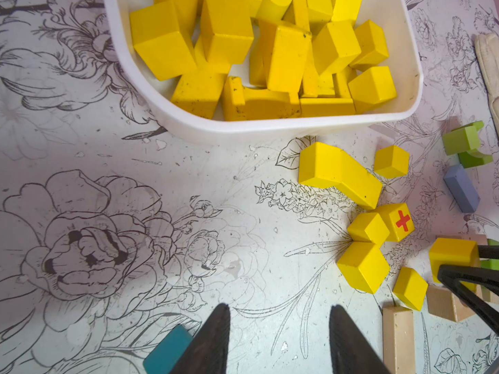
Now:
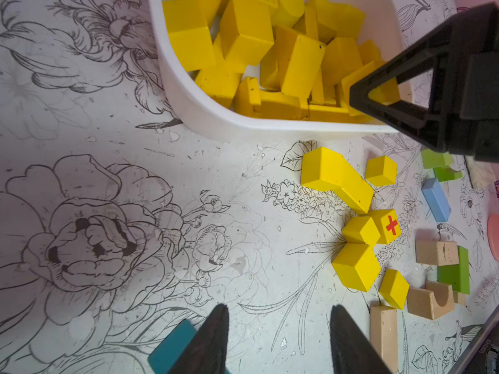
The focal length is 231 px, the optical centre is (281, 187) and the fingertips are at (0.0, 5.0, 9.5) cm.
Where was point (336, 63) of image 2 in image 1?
[331, 50]
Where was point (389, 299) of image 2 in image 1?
[404, 300]
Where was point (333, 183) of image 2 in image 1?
[330, 180]
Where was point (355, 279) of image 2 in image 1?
[360, 280]
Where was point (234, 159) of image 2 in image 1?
[224, 162]
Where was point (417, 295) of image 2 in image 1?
[438, 294]
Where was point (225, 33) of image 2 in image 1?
[205, 34]
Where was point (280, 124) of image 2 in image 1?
[266, 124]
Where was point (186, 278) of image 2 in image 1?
[178, 284]
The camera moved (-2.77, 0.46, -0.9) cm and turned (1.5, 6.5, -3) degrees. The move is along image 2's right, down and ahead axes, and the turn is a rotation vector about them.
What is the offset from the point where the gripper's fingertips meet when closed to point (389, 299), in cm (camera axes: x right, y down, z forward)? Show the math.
In image 1: (404, 300)
Lens distortion: small
With the camera's turn undone = (404, 300) rotated by (-1.5, -6.5, 3) degrees = (368, 307)
Disparity in x = 368 - 389 = -21 px
Pixels from centre = 368 - 281 = 87 px
Depth = (focal length * move right - pixels from centre * move ahead) / disparity = (231 * (-2.77) - 87 * (-0.9)) / (-21) = (-639.87 - (-78.3)) / (-21) = -561.57 / (-21) = 26.7 cm
Right of the camera ≈ 12.5 cm
Down from the camera ≈ 12.2 cm
Offset = (right, down, depth) - fingertips = (12.5, 12.2, 26.7) - (0.0, 5.0, 9.5) = (12.5, 7.2, 17.2) cm
Would the fingertips close on that exact spot? no
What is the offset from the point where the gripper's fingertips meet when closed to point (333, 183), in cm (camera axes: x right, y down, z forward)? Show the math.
In image 1: (330, 180)
Lens distortion: small
With the camera's turn undone = (330, 180) rotated by (-1.5, -6.5, 3) degrees = (303, 188)
Disparity in x = 303 - 333 = -30 px
Pixels from centre = 303 - 281 = 22 px
Depth = (focal length * move right - pixels from centre * move ahead) / disparity = (231 * (-2.77) - 22 * (-0.9)) / (-30) = (-639.87 - (-19.8)) / (-30) = -620.07 / (-30) = 20.7 cm
Right of the camera = (x - centre x) * depth / focal length = (333 - 281) * 20.7 / 231 = 4.7 cm
Down from the camera = (y - centre y) * depth / focal length = (183 - 187) * 20.7 / 231 = -0.4 cm
Offset = (right, down, depth) - fingertips = (4.7, -0.4, 20.7) - (0.0, 5.0, 9.5) = (4.7, -5.4, 11.2) cm
Would the fingertips close on that exact spot? no
